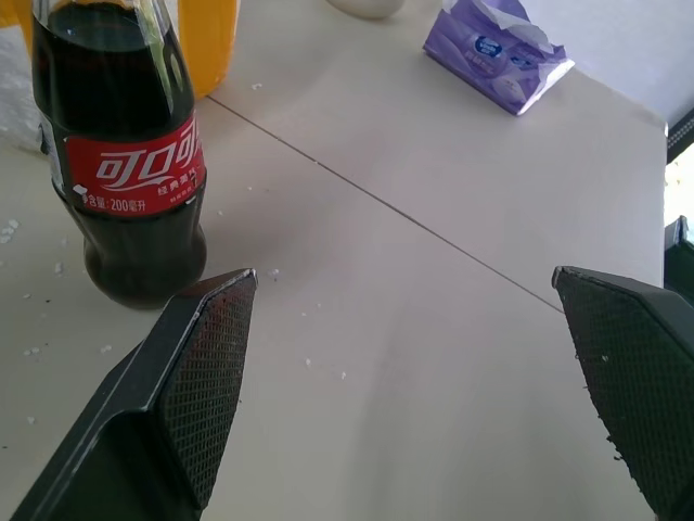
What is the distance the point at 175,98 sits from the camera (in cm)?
14.6

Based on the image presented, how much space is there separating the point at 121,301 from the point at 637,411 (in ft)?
0.699

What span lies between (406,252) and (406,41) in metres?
0.319

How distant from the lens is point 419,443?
223mm

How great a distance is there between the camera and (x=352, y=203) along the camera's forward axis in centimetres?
31.5

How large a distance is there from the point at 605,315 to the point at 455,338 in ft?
0.639

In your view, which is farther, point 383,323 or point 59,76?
point 383,323

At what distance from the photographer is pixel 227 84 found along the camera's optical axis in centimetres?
34.8

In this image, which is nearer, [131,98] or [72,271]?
[131,98]

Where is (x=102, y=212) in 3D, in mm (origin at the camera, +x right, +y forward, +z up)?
(-92, 161, 18)

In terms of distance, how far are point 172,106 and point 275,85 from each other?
0.797ft

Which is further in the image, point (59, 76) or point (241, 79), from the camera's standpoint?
point (241, 79)

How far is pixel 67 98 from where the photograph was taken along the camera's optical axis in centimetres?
13.4

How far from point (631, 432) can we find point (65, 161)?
17.6 cm

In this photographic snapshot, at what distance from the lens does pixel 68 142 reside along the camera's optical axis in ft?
0.465

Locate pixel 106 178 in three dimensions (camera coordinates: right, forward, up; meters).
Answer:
(-0.084, 0.150, 0.029)

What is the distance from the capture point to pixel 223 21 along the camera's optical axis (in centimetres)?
29.3

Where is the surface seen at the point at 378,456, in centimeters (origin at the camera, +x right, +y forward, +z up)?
(1.8, 21.3, -9.8)

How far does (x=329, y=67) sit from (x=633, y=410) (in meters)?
0.409

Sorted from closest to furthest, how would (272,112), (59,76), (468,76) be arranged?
(59,76)
(272,112)
(468,76)

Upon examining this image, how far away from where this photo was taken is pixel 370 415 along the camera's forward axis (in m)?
0.224

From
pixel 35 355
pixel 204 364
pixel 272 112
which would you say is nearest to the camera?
pixel 204 364

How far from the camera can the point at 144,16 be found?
13.2 centimetres
